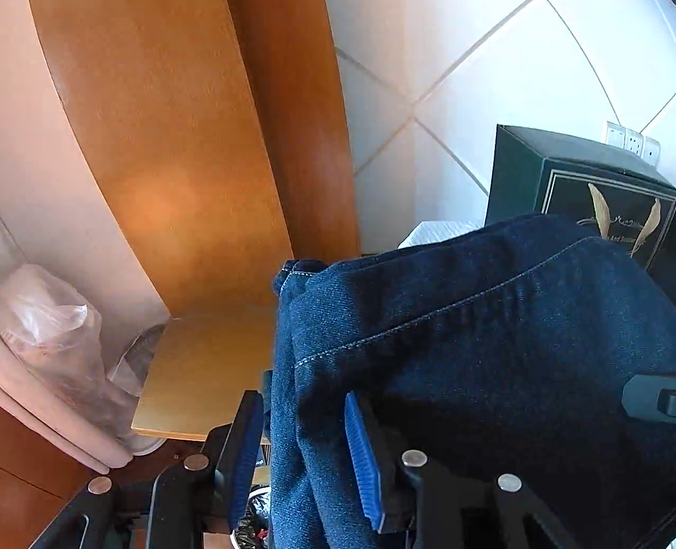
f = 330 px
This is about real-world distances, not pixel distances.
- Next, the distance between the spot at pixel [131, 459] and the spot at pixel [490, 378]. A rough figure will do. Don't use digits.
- One hundred twenty-nine centimetres.
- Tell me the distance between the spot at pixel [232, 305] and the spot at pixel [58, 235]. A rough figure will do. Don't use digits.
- Fifty centimetres.
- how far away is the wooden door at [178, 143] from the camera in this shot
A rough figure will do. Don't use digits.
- Forty-three centimetres.
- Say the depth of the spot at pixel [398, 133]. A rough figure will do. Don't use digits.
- Fifty-three centimetres.
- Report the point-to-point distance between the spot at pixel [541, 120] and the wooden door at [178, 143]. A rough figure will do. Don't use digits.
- Sixty-one centimetres.
